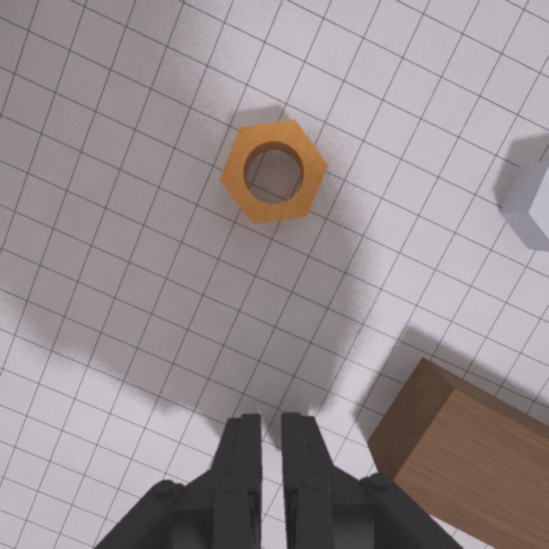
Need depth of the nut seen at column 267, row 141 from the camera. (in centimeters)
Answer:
10.0 centimeters
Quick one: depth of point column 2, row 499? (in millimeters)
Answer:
133 millimeters
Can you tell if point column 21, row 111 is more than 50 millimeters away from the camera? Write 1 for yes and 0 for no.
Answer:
1
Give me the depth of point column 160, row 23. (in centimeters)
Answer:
10.8 centimeters
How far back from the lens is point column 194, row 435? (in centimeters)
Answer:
12.8 centimeters
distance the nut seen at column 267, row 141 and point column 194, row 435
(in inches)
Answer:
3.9 inches
